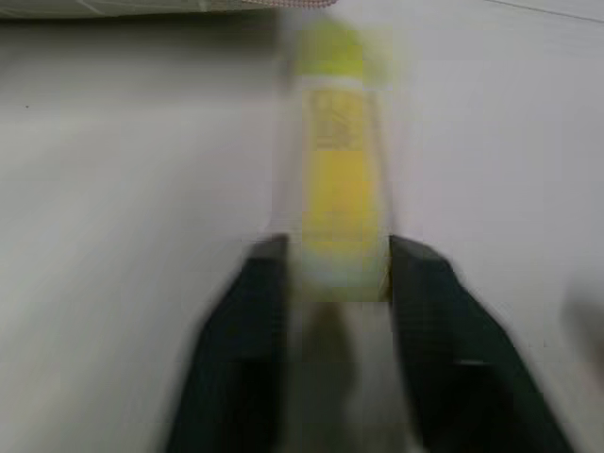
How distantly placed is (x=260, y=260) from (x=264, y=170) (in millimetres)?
54

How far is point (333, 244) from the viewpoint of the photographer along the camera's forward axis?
0.303ft

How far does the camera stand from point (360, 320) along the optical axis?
98mm

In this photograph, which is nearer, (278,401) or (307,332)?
(278,401)

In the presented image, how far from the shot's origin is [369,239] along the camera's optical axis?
0.093 meters

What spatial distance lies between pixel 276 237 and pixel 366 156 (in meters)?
0.038

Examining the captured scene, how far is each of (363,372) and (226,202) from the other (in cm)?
6.4

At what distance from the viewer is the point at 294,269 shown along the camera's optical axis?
89mm

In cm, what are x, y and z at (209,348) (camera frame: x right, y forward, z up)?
(-1.5, 6.4, -2.1)

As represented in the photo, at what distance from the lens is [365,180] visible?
0.104 metres

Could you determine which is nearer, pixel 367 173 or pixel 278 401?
pixel 278 401

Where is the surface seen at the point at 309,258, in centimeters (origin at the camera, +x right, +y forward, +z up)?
(0.3, 9.0, -0.8)

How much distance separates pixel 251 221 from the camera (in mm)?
115

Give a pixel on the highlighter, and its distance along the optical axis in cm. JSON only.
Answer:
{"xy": [335, 178], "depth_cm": 10.3}

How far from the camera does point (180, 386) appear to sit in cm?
6.0

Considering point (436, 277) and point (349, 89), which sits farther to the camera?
point (349, 89)

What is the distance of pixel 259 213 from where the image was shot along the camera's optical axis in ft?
0.384
